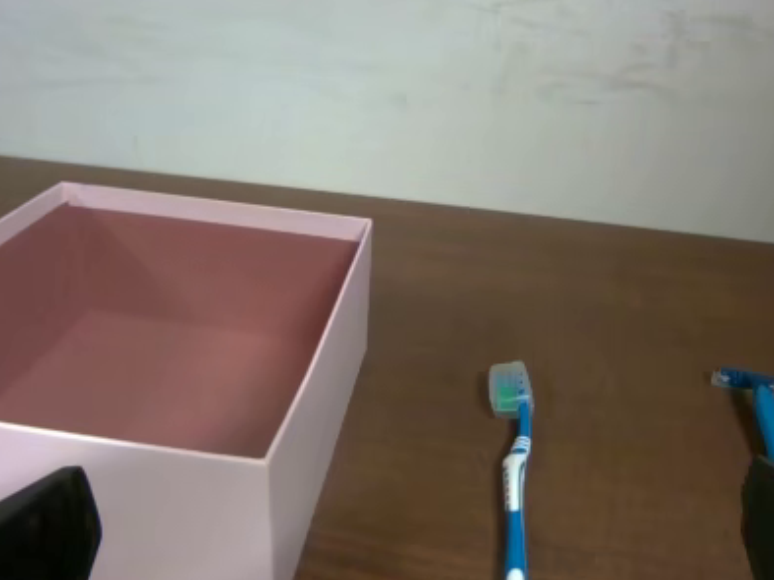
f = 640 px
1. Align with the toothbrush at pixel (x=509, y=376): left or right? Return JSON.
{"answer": "right"}
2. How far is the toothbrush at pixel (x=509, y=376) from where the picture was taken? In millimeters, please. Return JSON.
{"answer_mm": 374}
